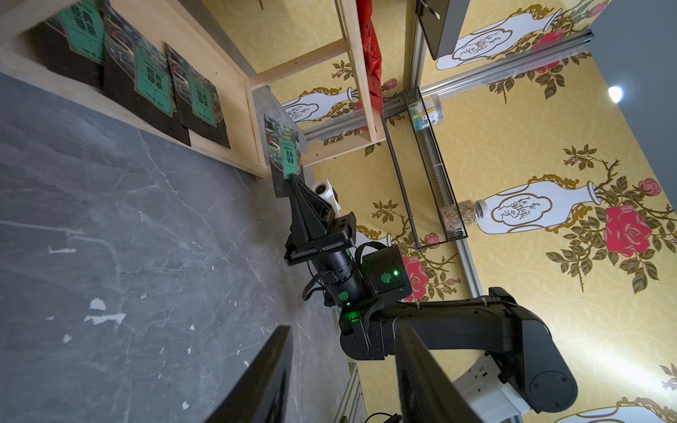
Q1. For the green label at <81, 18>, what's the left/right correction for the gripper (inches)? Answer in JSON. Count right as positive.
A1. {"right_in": -7.1}

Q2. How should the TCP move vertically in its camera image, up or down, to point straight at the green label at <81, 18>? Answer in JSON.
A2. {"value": "up"}

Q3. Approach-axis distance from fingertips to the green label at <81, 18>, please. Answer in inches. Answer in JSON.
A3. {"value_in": 5.5}

